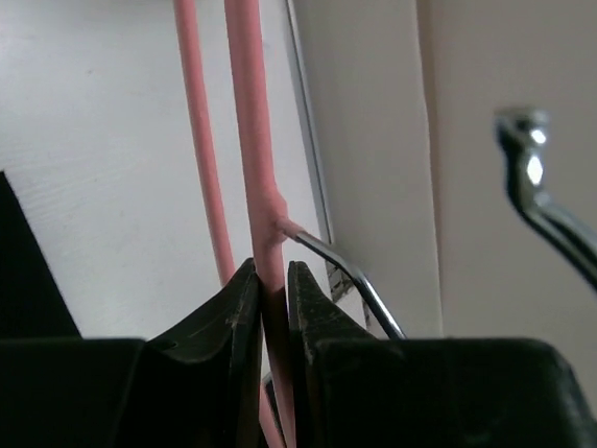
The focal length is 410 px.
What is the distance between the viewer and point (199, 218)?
0.429 m

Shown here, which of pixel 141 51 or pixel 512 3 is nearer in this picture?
pixel 141 51

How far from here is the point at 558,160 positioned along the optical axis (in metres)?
0.537

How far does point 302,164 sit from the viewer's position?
581 mm

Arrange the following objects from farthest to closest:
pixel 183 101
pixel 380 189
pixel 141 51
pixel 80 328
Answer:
pixel 380 189
pixel 183 101
pixel 141 51
pixel 80 328

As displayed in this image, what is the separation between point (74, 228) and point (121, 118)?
0.104 m

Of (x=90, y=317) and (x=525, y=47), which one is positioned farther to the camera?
(x=525, y=47)

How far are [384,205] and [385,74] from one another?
7.62 inches

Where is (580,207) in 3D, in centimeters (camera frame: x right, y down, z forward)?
(37.5, -2.2, 54.1)

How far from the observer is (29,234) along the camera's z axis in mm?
281

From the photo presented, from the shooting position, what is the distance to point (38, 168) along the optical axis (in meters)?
0.300

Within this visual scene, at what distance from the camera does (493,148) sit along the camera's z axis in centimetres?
57.5

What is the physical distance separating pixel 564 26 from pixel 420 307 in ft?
1.436

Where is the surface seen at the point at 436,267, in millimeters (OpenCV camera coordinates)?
(218, 69, 645)

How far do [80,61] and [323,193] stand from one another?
0.399 meters

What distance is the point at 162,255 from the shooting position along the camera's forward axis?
391mm

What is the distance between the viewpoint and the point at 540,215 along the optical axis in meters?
0.562

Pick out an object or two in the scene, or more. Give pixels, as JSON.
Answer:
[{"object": "hanger", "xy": [252, 123]}]
